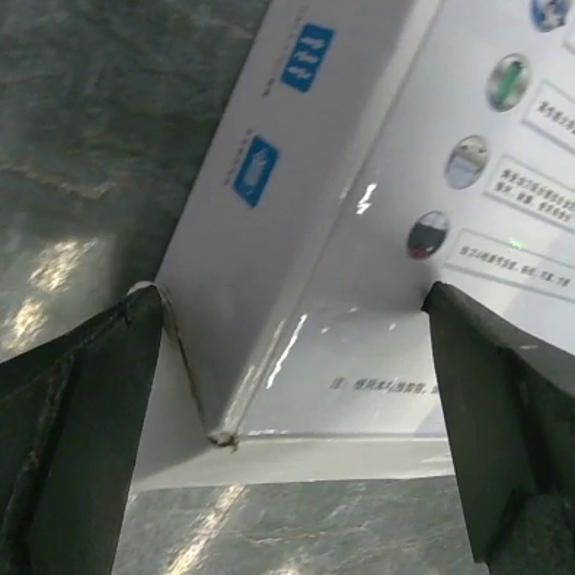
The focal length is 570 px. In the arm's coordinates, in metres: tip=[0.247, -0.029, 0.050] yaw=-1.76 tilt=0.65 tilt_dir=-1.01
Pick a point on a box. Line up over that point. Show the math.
Box: pixel (498, 80)
Spot straight below the gripper: (294, 299)
Offset right in the picture ~ 0.043 m
Offset up in the picture ~ 0.055 m
Picture right, in the arm's axes = (cos(yaw), sin(yaw)) = (cos(-1.76), sin(-1.76)) = (-0.188, -0.982)
Picture up, in the arm's axes = (-sin(yaw), cos(yaw)) = (0.982, -0.188)
Move = offset right * picture right + offset up * picture up = 0.043 * (-0.188, -0.982) + 0.055 * (0.982, -0.188) = (0.046, -0.053) m
Goal = tip + move = (0.247, -0.029) + (0.046, -0.053) = (0.293, -0.082) m
Length of the move = sqrt(0.046**2 + (-0.053)**2) = 0.070 m
Lined up to begin with (within 0.02 m)? 0.070 >= 0.02, so no
